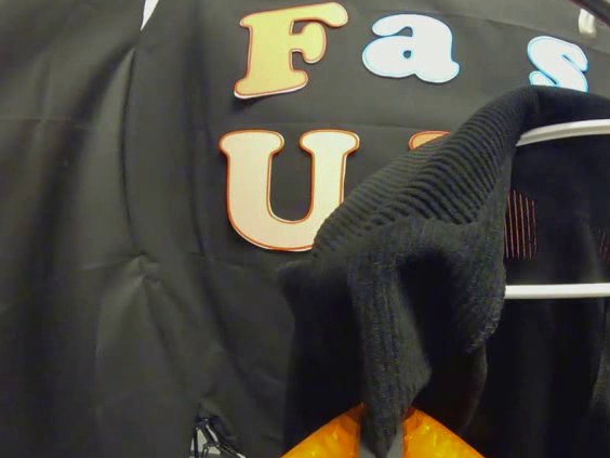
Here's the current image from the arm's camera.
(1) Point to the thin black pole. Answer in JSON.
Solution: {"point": null}
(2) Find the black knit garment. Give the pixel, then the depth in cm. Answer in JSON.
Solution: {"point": [436, 233], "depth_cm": 8.7}
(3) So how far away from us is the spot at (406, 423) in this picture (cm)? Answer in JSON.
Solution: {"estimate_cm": 9.8}
